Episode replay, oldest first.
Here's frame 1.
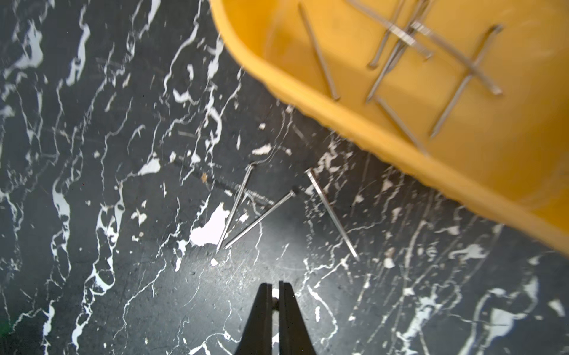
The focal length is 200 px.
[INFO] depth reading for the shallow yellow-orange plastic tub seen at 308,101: 9 cm
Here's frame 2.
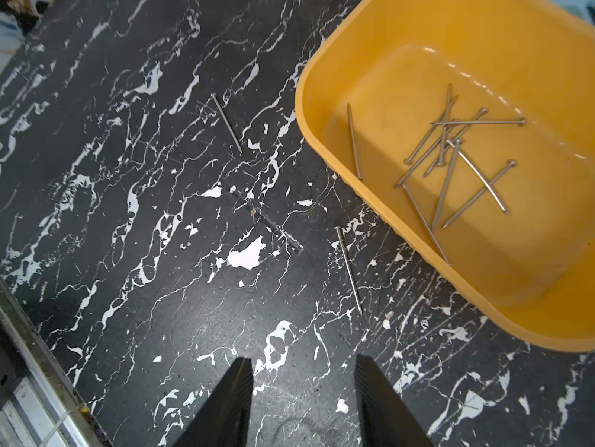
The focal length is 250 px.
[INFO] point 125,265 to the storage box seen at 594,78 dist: 42 cm
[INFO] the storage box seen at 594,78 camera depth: 16 cm
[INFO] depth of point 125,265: 28 cm
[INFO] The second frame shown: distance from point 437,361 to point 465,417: 4 cm
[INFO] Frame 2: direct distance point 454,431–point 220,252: 24 cm
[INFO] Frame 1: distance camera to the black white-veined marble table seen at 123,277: 18 cm
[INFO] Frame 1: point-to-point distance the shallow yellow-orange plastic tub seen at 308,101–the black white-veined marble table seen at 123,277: 21 cm
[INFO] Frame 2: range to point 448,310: 20 cm
